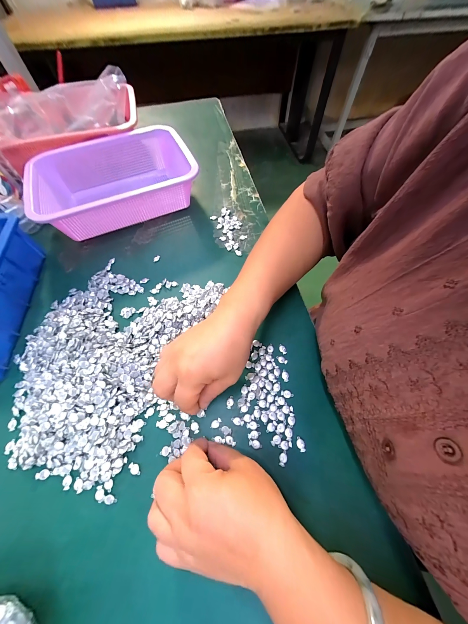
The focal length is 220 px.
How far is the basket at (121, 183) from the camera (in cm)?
40.5
